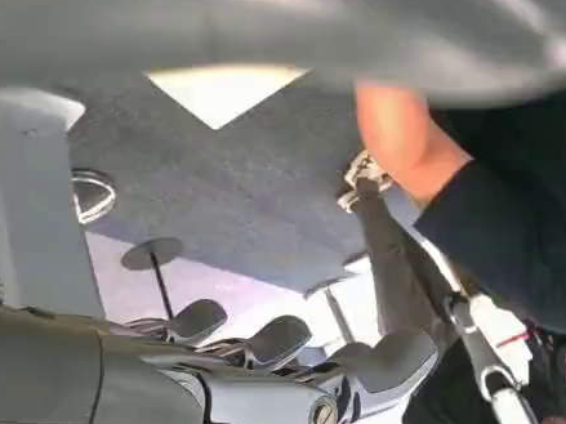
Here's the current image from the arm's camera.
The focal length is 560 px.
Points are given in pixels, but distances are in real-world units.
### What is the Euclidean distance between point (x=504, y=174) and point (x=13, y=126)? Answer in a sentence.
It's about 3.8 ft.

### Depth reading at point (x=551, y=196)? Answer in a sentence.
The depth is 2.4 ft.

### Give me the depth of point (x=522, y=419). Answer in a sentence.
Its depth is about 5.2 ft.

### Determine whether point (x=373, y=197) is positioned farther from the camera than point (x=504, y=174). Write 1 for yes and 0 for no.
1

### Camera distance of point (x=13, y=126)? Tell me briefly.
Roughly 4.4 ft.

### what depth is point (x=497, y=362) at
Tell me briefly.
5.5 ft, roughly.

